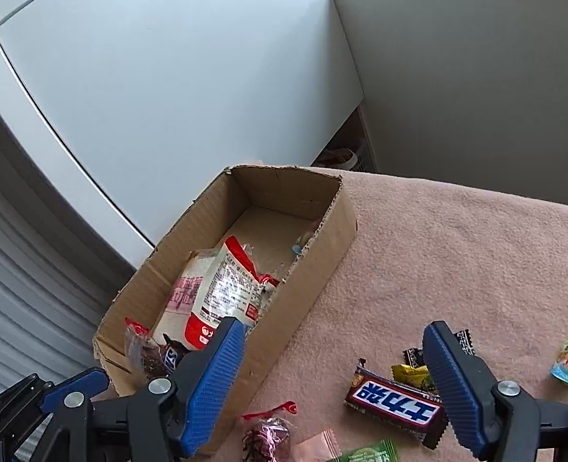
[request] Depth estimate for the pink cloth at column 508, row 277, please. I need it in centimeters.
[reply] 20.4 cm from the camera.
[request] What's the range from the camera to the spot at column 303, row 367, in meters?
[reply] I'd estimate 0.233 m.
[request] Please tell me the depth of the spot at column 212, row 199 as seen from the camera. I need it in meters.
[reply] Looks like 0.359 m.
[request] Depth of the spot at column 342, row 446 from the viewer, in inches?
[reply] The depth is 7.0 in.
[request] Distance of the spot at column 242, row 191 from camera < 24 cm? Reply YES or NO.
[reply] NO
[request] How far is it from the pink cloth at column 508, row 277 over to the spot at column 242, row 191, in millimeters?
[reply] Best guess: 304 mm.
